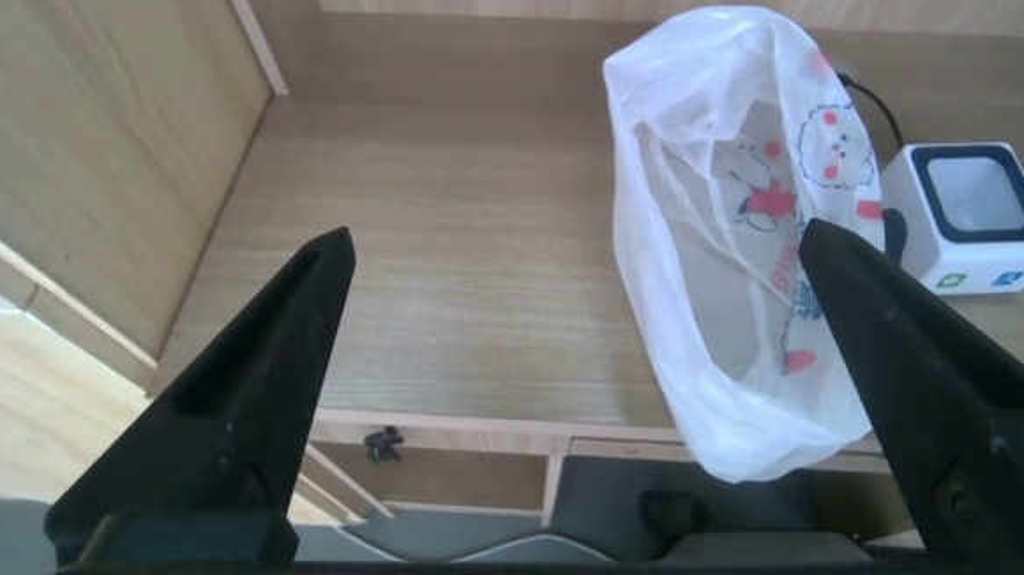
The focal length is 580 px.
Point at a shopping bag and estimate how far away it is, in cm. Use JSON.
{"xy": [752, 242], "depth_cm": 47.6}
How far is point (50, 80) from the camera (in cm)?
32.7
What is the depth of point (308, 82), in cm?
58.4
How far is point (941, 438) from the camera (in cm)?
8.4
